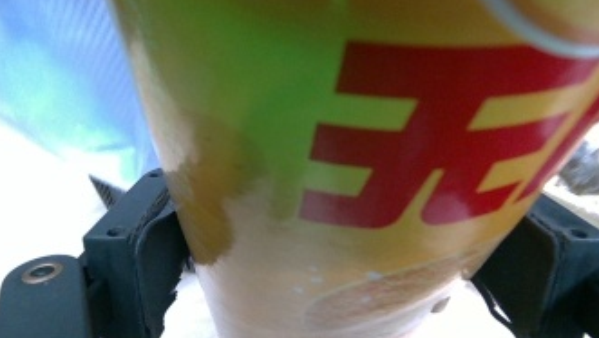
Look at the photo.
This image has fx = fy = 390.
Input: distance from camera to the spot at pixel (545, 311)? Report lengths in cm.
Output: Around 7.3 centimeters.
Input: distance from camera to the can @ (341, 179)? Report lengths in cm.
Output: Around 4.3 centimeters.
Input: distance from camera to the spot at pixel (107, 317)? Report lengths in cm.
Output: Around 6.9 centimeters.
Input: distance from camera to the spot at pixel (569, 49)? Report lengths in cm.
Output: Around 3.4 centimeters.
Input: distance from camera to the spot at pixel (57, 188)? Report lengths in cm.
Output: Around 36.2 centimeters.
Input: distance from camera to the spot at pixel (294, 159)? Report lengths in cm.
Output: Around 4.2 centimeters.
